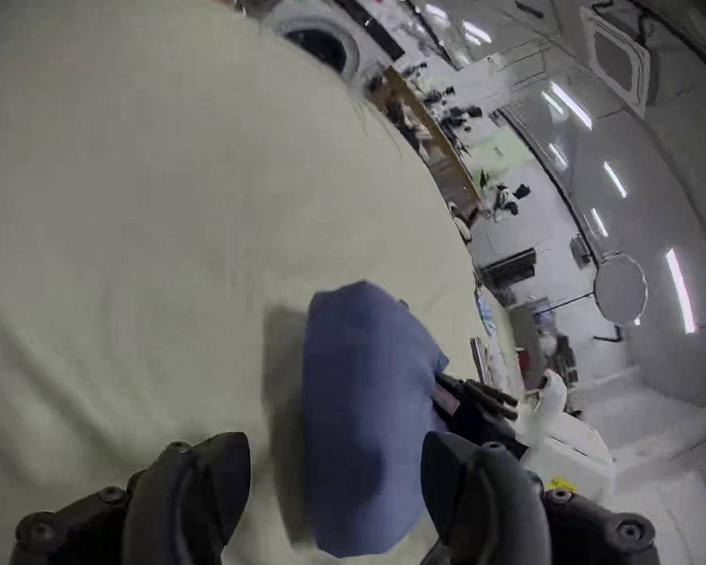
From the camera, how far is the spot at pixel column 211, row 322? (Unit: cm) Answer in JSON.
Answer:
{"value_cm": 12.0}
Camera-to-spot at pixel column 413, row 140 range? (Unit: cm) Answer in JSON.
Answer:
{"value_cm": 394.5}
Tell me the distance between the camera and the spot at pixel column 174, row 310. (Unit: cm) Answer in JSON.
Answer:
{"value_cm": 10.6}
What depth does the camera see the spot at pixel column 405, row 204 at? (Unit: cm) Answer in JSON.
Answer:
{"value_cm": 50.8}
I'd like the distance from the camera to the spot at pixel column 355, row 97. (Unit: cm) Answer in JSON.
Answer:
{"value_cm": 68.2}
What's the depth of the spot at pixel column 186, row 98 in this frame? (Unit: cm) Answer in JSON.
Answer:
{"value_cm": 16.4}
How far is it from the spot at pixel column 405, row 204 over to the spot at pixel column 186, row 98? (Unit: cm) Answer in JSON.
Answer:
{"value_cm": 41.8}
